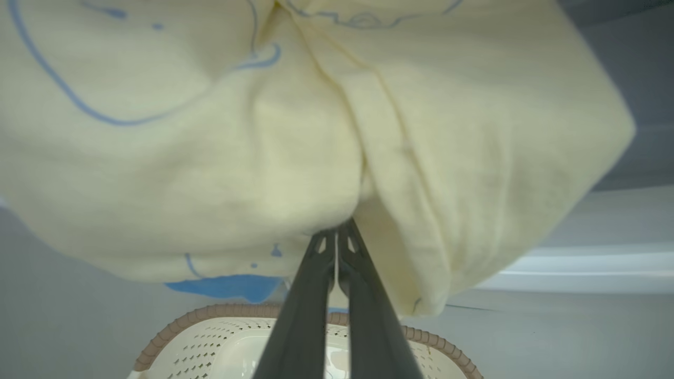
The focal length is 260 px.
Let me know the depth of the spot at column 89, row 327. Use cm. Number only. 31.8
